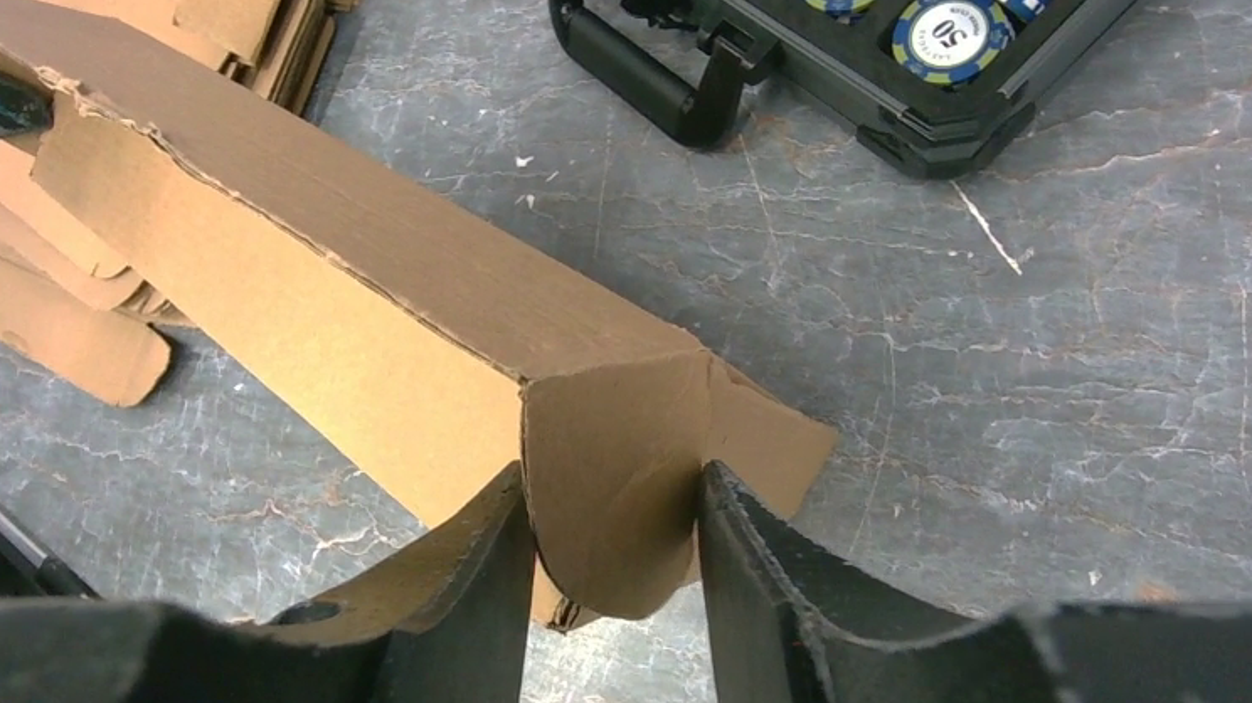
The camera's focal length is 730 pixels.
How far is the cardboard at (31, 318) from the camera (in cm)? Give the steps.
True size ≈ 5.6 cm
Edges: (16, 350), (49, 282)
Size in the image = √((49 - 16)² + (350 - 282)²) = 76 px
Distance = focal length · true size / size in the image = 730 · 5.6 / 76 = 53.8 cm
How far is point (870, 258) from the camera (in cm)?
32.1
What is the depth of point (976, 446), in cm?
29.2
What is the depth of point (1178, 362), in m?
0.272
